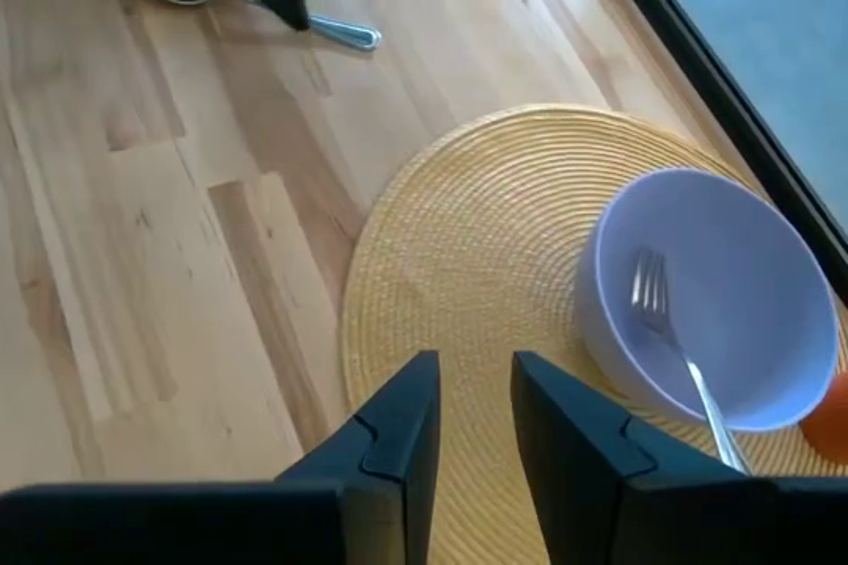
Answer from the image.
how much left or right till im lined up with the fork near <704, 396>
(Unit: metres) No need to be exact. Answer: right by 0.12 metres
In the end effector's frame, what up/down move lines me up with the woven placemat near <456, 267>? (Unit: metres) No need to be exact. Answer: down by 0.05 metres
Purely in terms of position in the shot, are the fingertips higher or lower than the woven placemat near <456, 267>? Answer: lower
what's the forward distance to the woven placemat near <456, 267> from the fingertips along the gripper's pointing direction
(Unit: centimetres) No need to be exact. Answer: about 21 centimetres
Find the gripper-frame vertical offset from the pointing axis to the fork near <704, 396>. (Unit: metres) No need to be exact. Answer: down by 0.08 metres
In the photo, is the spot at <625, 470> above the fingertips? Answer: no
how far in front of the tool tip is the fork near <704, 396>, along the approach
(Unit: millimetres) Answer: about 119 millimetres
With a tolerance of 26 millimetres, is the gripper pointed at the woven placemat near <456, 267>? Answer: no
